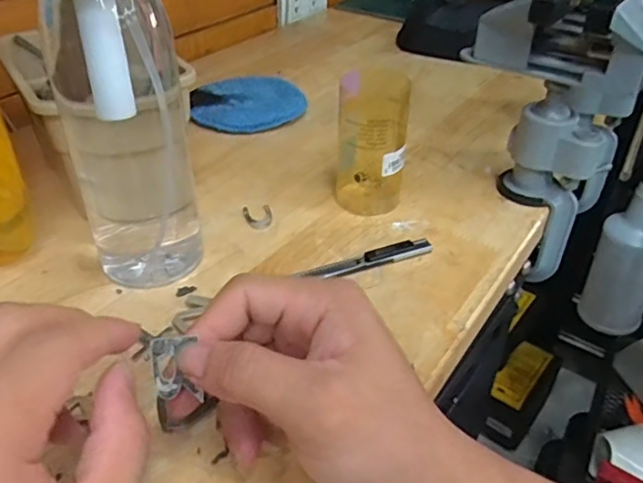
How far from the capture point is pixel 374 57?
0.71 meters

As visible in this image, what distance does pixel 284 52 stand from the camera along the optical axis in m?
0.73

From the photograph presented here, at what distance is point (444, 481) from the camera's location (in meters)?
0.22

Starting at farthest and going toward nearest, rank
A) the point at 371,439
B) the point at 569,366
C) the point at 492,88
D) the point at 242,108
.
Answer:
the point at 569,366 > the point at 492,88 > the point at 242,108 > the point at 371,439

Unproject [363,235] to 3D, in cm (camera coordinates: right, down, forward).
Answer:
(3.1, -0.4, 41.3)

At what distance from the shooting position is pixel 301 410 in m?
0.21

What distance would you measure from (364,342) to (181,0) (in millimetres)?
623

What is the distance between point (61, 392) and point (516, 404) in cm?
111.4

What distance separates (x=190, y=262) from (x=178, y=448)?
0.475 feet

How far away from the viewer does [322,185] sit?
46.5 centimetres

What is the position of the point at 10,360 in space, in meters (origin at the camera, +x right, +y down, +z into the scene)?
(-0.093, 0.036, 0.171)

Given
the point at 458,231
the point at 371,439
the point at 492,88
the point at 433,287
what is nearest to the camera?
the point at 371,439

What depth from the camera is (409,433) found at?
217 mm

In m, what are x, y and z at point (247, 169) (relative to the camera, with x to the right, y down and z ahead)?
(-0.063, -0.062, 0.488)

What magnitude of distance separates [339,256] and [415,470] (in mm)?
198

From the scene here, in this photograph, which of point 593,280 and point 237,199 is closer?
point 237,199

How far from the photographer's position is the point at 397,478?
21.2 centimetres

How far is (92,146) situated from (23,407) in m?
0.19

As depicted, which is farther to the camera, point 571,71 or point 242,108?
point 242,108

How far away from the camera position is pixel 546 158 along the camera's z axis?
42.8cm

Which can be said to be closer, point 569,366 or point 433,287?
point 433,287

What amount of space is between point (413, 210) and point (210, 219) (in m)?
0.15

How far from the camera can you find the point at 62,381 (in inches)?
7.02
